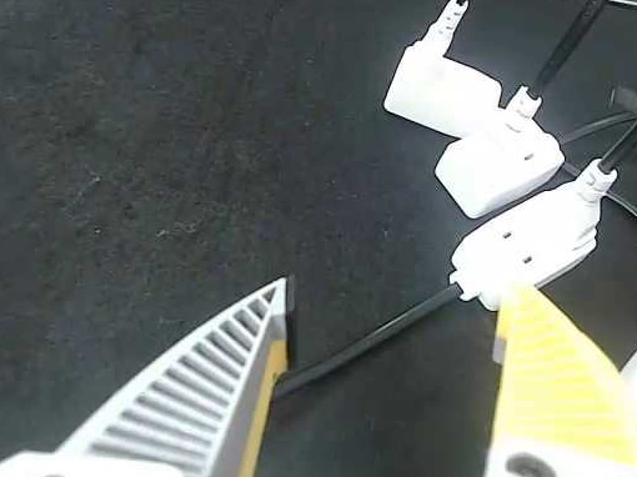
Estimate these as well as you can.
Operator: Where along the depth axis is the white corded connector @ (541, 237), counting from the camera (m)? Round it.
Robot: 0.21 metres.
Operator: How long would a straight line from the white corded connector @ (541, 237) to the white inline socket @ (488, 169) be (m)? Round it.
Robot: 0.03 metres.
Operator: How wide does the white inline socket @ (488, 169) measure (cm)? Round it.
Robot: 3 centimetres.
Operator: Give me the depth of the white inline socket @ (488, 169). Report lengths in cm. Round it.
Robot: 23 centimetres.
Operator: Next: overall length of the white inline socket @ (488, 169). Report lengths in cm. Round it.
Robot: 5 centimetres.
